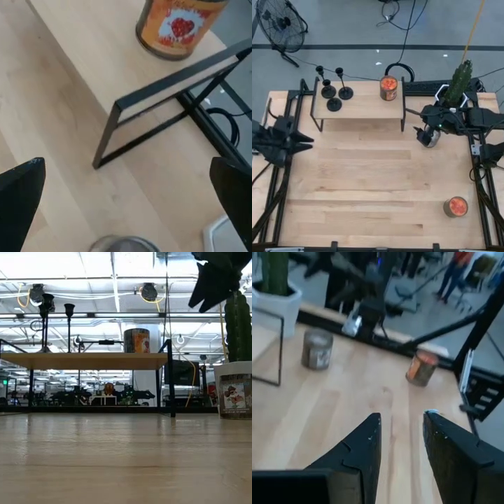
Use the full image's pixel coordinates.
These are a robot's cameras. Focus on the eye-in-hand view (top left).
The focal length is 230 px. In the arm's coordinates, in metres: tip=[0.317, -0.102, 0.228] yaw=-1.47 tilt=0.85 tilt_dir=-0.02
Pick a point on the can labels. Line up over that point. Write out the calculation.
Can labels: at (179, 25)
Going straight down, the gripper lands at: (89, 218)
Offset right in the image ≈ 0.068 m
Offset up in the image ≈ 0.158 m
Image right, in the arm's axes = (cos(yaw), sin(yaw)) = (cos(-1.47), sin(-1.47)) = (0.101, -0.995)
Image up, in the arm's axes = (-sin(yaw), cos(yaw)) = (0.995, 0.101)
Move = offset right × image right + offset up × image up = 0.068 × (0.101, -0.995) + 0.158 × (0.995, 0.101) = (0.164, -0.052) m
Target = tip + move = (0.317, -0.102) + (0.164, -0.052) = (0.481, -0.154) m
Length of the move = √(0.164² + (-0.052)²) = 0.172 m
Already lined up (within 0.02 m)? 0.172 ≥ 0.02, so no
